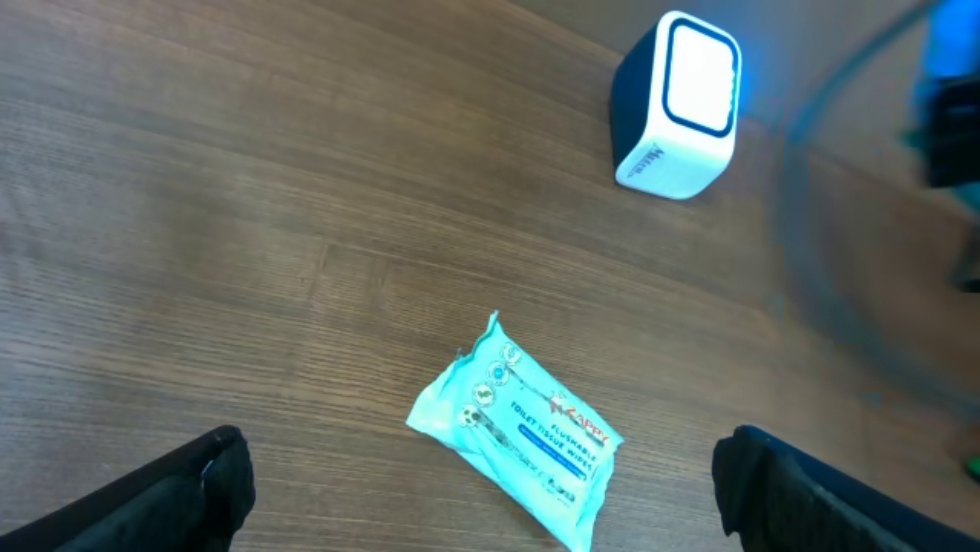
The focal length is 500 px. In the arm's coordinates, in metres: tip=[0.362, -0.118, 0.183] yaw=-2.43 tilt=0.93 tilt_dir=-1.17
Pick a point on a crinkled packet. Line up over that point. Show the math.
Crinkled packet: at (495, 407)
Spot straight below the gripper: (343, 477)
Offset right in the image ≈ 0.075 m
Offset up in the image ≈ 0.038 m
Image right, in the arm's axes = (cos(yaw), sin(yaw)) = (cos(-2.43), sin(-2.43)) = (-0.757, -0.653)
Image up, in the arm's axes = (-sin(yaw), cos(yaw)) = (0.653, -0.757)
Move = offset right · image right + offset up · image up = 0.075 · (-0.757, -0.653) + 0.038 · (0.653, -0.757) = (-0.032, -0.078) m
New position = tip + move = (0.362, -0.118) + (-0.032, -0.078) = (0.330, -0.196) m
Distance to move = √((-0.032)² + (-0.078)²) = 0.084 m
Lined up before moving (within 0.02 m)? 0.084 ≥ 0.02, so no
